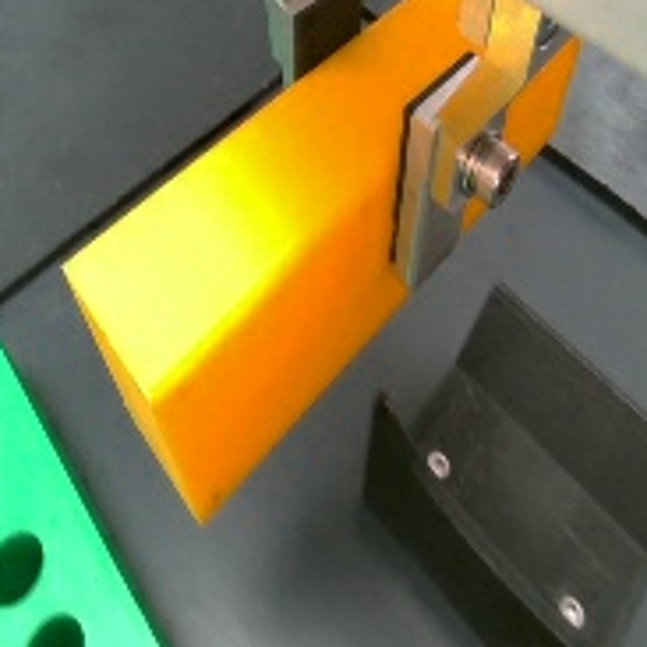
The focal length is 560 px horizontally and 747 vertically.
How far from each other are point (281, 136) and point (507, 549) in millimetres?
197

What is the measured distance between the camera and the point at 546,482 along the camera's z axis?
27.4cm

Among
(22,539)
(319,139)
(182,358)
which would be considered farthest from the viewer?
(22,539)

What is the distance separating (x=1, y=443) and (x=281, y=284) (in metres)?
0.182

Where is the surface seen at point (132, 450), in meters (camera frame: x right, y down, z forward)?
(-0.099, 0.049, 0.289)

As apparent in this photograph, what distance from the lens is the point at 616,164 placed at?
0.353 metres

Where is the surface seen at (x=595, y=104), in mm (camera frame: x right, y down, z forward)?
(180, -109, 358)

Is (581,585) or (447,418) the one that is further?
(447,418)

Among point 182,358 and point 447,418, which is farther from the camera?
point 447,418

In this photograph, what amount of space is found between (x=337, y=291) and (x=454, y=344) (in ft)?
0.645

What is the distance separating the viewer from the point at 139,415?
0.134 m

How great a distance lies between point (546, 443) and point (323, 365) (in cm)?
17.9

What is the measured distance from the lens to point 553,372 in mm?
277

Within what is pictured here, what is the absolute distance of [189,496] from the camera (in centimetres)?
13.0

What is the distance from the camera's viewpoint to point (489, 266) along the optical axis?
34.1 centimetres

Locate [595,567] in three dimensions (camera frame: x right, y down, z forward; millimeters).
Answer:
(127, 86, 256)

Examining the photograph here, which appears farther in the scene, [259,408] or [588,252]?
[588,252]

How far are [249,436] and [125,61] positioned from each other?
27.7 centimetres

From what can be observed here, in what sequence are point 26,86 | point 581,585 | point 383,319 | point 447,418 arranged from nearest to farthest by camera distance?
point 383,319
point 581,585
point 447,418
point 26,86

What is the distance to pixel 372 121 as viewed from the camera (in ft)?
0.432

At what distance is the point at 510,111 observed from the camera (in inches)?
6.25

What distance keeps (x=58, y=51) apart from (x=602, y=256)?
0.347 m

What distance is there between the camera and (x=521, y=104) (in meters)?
0.162
